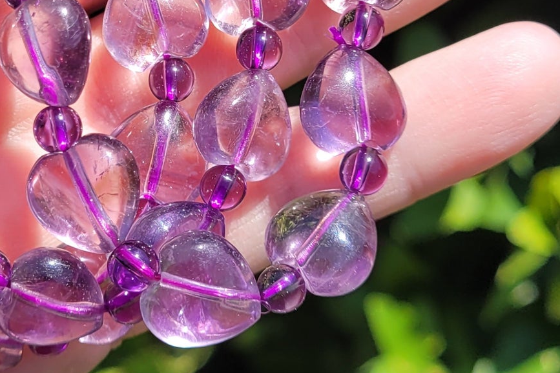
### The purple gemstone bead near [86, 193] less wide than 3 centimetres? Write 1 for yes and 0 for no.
1

